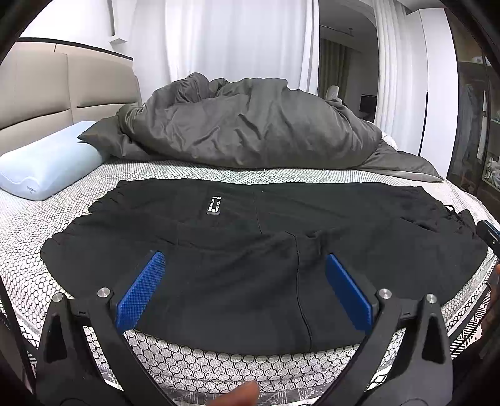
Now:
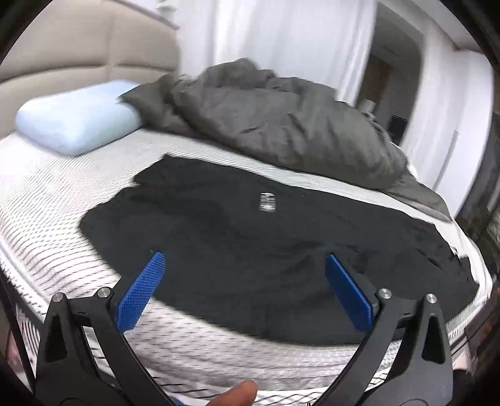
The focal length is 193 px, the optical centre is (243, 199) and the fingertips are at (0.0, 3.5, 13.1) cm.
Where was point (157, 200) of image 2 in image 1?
[105, 222]
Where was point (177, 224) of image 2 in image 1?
[130, 242]
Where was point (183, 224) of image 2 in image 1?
[136, 241]
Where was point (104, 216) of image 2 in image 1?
[58, 243]
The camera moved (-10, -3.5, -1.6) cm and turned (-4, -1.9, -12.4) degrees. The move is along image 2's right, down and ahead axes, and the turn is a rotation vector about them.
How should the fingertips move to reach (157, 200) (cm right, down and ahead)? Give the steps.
In image 1: (105, 222)
Lens distortion: too large to triangulate
Depth by eye ≈ 33.3 cm
Right of the camera ≈ -16.0 cm
Down from the camera ≈ 0.2 cm
Offset = (right, down, depth) − fingertips = (-16.0, 0.2, 33.3) − (0.0, 3.5, 13.1) = (-16.0, -3.3, 20.2) cm
Would the fingertips close on that exact spot? no
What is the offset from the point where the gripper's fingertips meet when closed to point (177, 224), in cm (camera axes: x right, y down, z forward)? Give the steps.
In image 1: (130, 242)
Lens distortion: too large to triangulate
Depth by eye ≈ 30.8 cm
Right of the camera ≈ -11.0 cm
Down from the camera ≈ 4.1 cm
Offset = (right, down, depth) − fingertips = (-11.0, 4.1, 30.8) − (0.0, 3.5, 13.1) = (-11.0, 0.6, 17.7) cm
Would the fingertips close on that exact spot? no
